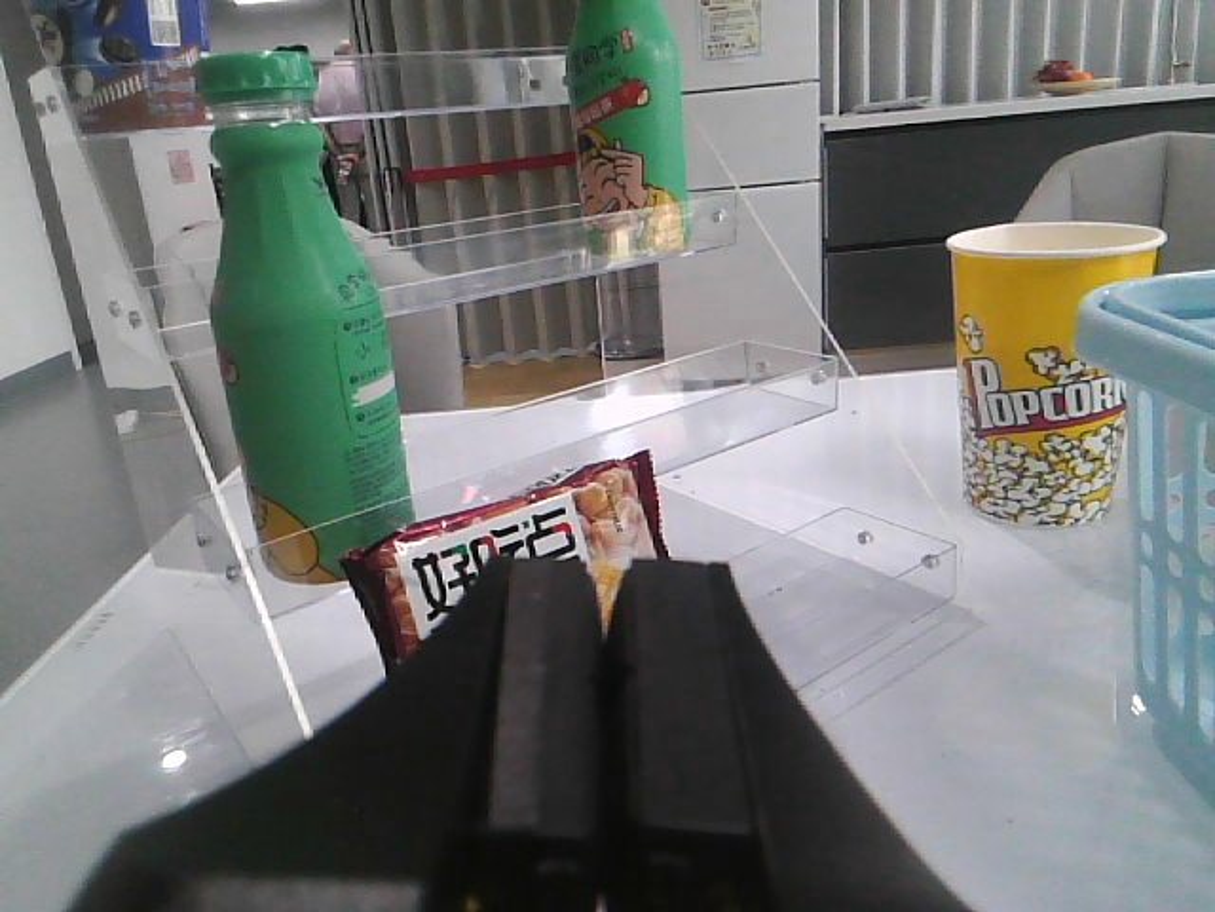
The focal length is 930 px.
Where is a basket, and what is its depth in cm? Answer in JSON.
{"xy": [1145, 327], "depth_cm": 32.2}
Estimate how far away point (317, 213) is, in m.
0.35
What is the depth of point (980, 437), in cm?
59.5
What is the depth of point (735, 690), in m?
0.09
